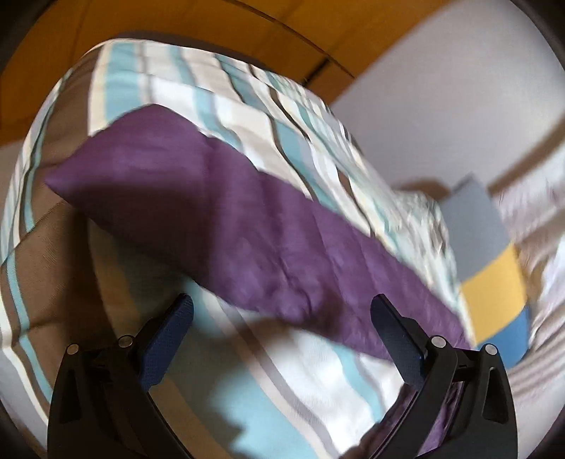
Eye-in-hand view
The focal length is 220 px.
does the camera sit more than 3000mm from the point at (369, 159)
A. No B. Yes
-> A
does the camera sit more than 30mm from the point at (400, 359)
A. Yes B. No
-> A
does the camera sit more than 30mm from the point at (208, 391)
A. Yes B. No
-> A
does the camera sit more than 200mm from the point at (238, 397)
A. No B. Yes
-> A
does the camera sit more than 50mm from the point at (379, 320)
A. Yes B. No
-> A
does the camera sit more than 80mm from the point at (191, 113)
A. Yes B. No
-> A
